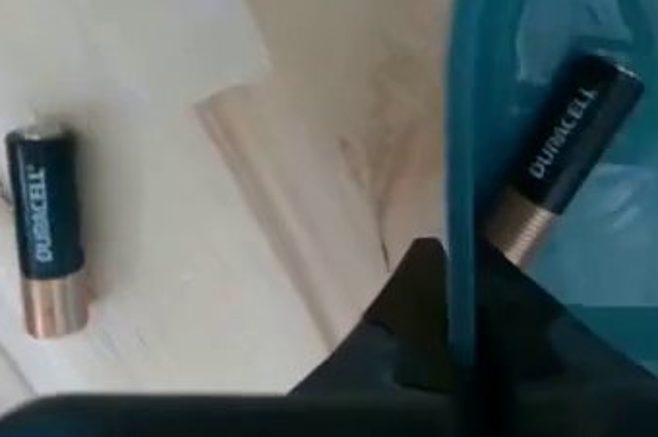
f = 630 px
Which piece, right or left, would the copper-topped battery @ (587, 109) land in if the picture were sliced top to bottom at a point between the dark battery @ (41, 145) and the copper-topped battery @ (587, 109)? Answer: right
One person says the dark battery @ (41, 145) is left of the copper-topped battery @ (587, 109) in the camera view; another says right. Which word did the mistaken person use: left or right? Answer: right
